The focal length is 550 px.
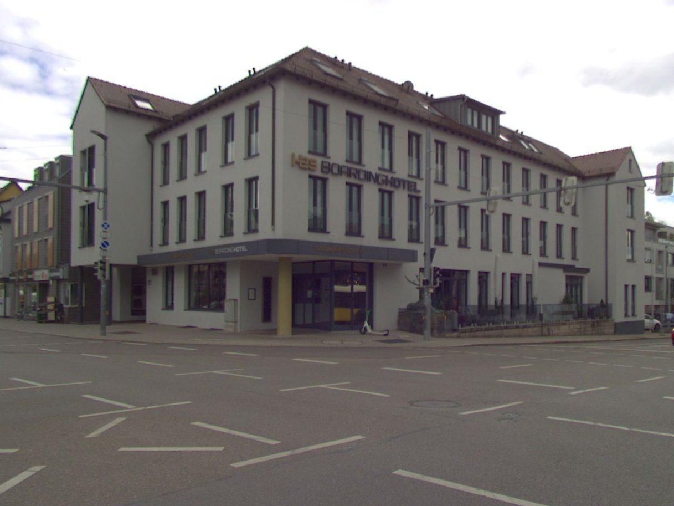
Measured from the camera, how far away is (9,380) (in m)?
11.3

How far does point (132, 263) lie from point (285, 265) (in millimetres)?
12447

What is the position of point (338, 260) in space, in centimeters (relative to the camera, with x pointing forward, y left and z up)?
(2291, -8, -31)

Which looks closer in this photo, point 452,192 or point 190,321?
point 190,321

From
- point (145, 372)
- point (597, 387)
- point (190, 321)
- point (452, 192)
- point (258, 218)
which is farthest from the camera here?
point (452, 192)

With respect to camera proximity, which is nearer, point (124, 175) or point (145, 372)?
point (145, 372)

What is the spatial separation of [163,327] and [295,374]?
20.6 meters

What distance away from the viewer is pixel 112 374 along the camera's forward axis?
40.6ft

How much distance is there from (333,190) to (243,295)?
6.07 metres

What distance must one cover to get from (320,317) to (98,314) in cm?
1634

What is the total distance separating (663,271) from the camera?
189ft

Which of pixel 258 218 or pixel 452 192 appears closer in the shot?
pixel 258 218

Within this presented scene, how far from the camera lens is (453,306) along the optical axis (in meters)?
30.2

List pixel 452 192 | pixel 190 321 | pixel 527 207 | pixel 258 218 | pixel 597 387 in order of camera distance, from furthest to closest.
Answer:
pixel 527 207, pixel 452 192, pixel 190 321, pixel 258 218, pixel 597 387

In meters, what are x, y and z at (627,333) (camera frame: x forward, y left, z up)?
(39.55, -21.61, -5.84)

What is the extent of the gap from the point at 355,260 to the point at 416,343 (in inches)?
173

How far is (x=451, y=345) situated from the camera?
23535mm

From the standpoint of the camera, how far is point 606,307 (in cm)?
3909

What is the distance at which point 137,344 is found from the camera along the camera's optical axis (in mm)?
22347

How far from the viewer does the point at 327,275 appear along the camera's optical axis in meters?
28.6

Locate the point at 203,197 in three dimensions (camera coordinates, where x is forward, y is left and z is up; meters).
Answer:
(28.07, 6.57, 2.67)

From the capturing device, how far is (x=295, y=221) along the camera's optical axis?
908 inches

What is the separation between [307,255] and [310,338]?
13.2 feet
